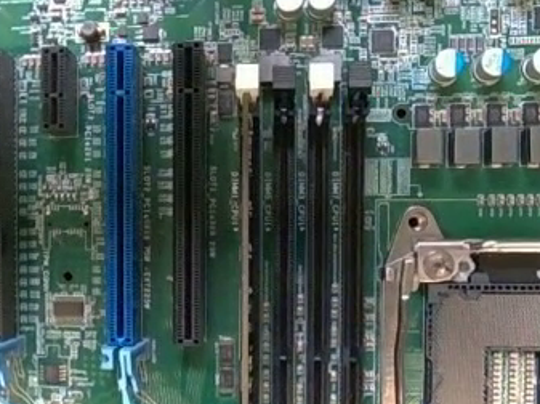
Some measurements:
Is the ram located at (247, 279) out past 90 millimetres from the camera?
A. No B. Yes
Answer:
B
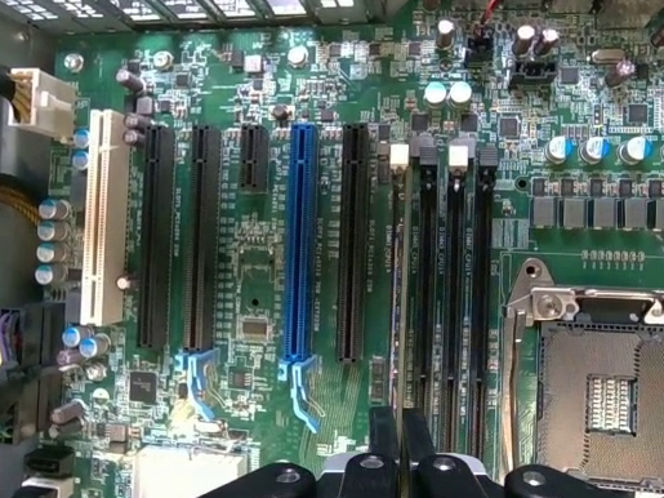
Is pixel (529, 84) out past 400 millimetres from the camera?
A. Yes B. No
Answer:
B
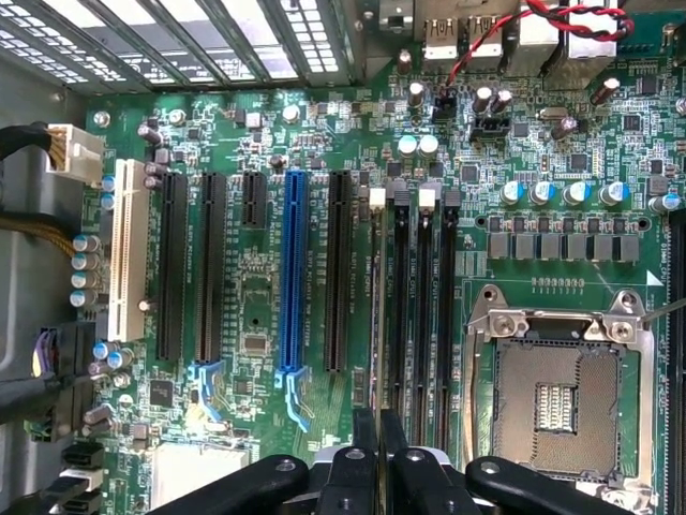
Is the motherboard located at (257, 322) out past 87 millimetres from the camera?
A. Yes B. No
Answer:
A
